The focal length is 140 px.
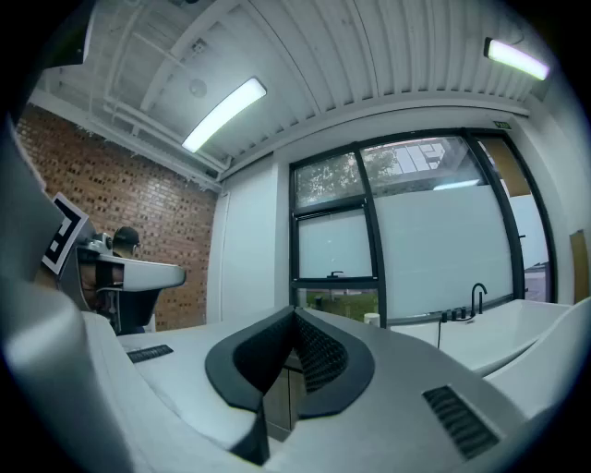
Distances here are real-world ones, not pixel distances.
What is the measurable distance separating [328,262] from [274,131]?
223.6cm

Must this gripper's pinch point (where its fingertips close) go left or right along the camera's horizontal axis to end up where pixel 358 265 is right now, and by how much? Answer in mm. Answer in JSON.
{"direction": "right", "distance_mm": 761}

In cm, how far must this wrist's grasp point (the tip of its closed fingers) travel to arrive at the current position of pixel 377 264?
160.9

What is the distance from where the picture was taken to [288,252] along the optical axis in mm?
1906

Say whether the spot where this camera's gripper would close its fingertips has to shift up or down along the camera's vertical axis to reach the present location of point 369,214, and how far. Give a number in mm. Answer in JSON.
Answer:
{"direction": "up", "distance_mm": 306}

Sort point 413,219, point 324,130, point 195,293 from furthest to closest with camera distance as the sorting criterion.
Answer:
1. point 195,293
2. point 324,130
3. point 413,219

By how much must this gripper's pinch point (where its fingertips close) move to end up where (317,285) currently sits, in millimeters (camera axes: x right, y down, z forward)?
(274, 556, 1521)

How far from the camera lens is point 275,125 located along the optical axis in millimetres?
1887

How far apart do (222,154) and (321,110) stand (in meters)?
2.023

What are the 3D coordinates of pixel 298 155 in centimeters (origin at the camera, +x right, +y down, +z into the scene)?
(6.1, -136.1, 218.4)

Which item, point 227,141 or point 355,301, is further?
point 227,141

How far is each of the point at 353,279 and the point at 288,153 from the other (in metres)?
2.124

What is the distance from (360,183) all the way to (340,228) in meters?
0.698

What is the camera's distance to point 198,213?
2.438 metres

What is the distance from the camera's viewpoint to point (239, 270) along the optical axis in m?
1.984

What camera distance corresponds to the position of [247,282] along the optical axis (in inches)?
73.14

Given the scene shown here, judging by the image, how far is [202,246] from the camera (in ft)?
8.132

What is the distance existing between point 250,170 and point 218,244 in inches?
59.63

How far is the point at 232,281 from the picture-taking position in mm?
2034

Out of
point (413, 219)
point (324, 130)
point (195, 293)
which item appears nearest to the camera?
point (413, 219)

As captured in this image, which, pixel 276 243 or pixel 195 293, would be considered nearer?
pixel 276 243

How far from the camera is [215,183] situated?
2.653 m

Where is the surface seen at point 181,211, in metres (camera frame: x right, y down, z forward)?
(-2.104, -0.457, 2.153)

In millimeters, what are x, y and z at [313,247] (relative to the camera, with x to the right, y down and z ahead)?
(248, 154, 1873)

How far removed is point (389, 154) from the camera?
162.5 cm

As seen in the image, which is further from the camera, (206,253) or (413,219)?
(206,253)

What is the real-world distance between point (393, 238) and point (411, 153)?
50.99 inches
